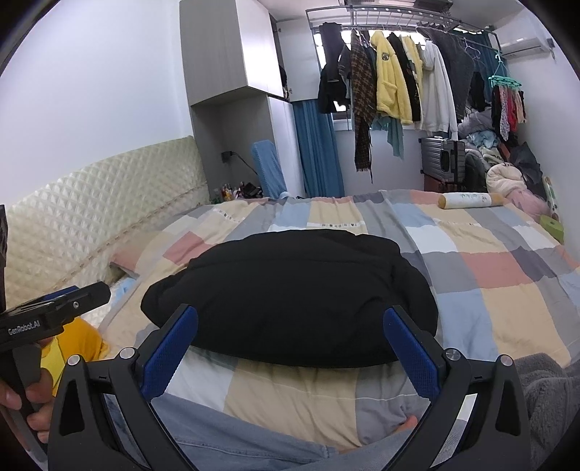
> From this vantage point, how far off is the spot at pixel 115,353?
15.4 inches.
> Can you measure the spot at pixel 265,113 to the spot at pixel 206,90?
19.3 inches.
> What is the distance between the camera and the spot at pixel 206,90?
44.4 inches.
